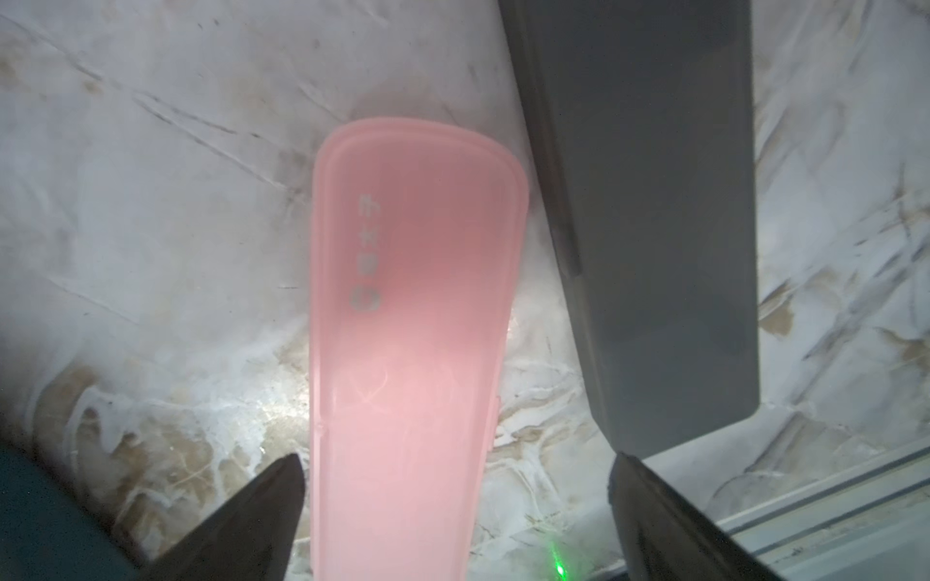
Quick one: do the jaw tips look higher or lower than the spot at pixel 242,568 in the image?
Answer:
higher
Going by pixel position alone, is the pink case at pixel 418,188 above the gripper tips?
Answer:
yes
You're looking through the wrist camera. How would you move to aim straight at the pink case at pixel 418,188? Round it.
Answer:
left 0.01 meters; up 0.07 meters
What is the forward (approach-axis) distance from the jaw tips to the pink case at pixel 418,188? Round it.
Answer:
about 0.05 meters
